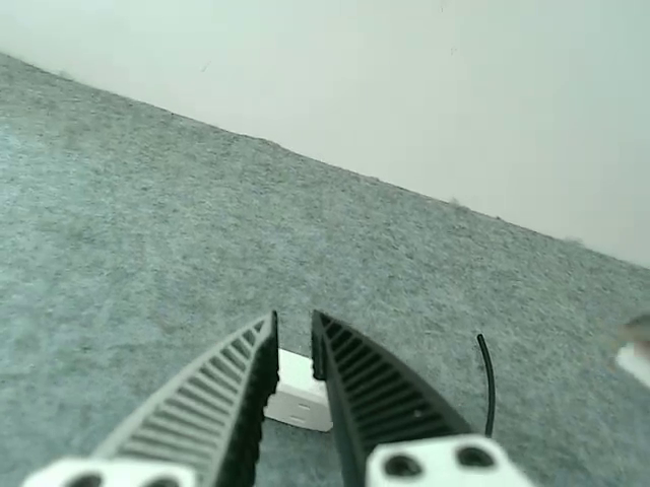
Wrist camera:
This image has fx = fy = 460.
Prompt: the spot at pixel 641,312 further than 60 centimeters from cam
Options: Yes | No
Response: No

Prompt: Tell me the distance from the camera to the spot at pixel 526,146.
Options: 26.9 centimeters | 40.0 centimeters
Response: 40.0 centimeters

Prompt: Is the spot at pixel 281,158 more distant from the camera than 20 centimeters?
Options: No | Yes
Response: Yes

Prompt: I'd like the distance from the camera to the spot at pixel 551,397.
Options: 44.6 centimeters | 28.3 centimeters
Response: 28.3 centimeters

